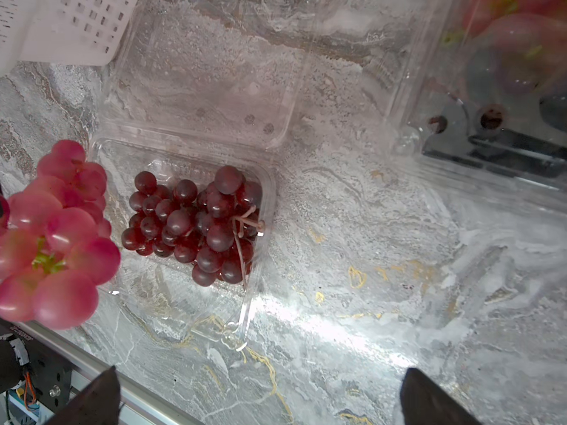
(1) is it lined up with the container at (208, 71) within 5 centimetres or not
Return a boolean.
Solution: false
(2) Give me the depth of the container at (208, 71).
Solution: 25.8 centimetres
